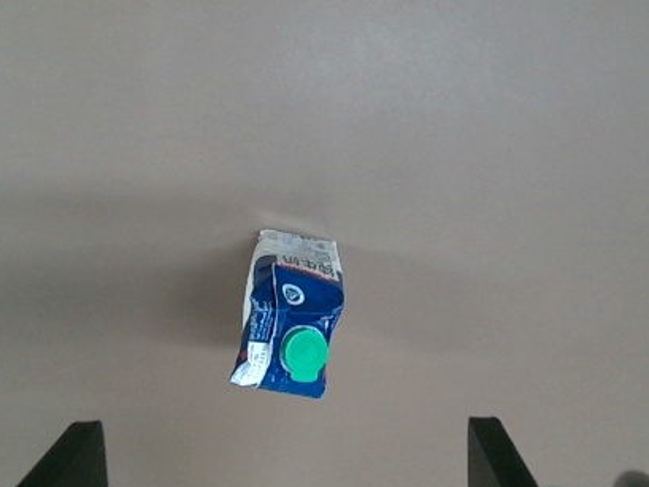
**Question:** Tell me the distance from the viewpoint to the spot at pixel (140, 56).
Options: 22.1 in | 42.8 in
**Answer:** 22.1 in

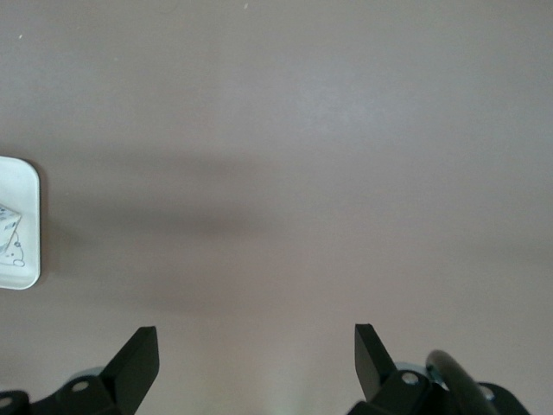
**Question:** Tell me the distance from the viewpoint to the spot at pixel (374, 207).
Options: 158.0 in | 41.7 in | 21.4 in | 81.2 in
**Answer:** 21.4 in

